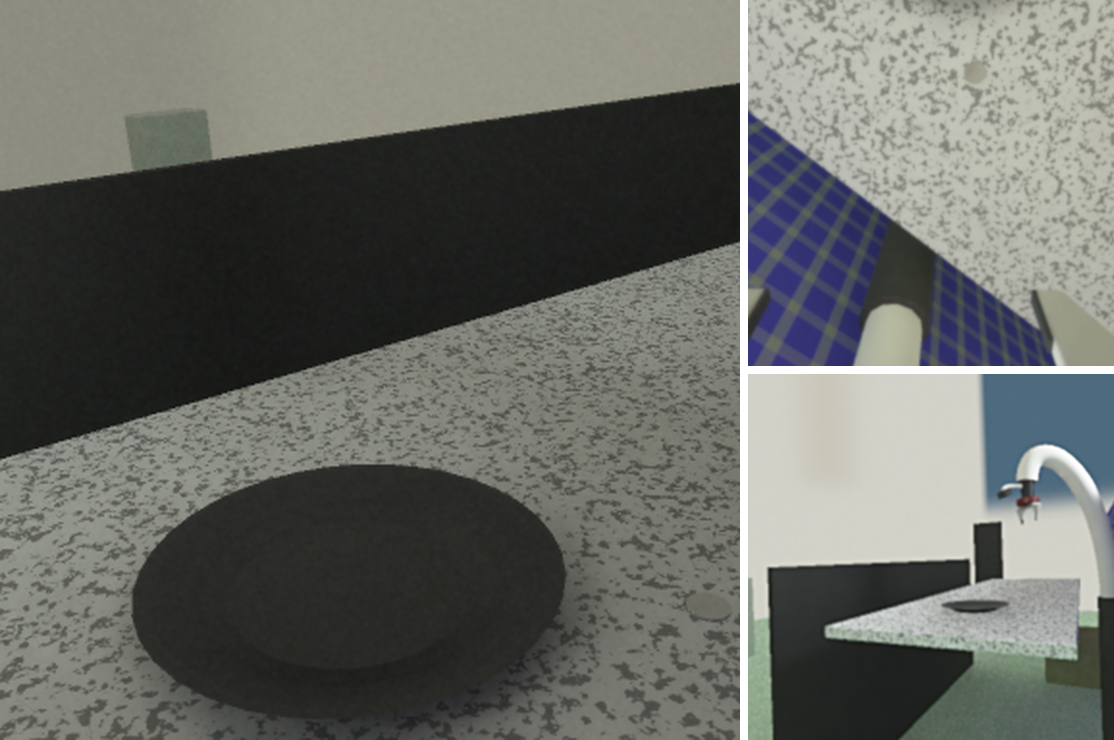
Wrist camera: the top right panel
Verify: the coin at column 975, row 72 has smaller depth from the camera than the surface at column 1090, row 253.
Yes.

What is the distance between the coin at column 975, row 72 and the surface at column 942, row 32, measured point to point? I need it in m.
Around 0.050 m.

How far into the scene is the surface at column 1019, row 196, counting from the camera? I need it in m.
Around 0.425 m.

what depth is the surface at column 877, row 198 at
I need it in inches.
Around 17.2 in.

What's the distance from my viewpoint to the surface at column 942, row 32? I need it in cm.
Around 35.5 cm.

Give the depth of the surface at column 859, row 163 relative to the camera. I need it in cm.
Around 41.9 cm.

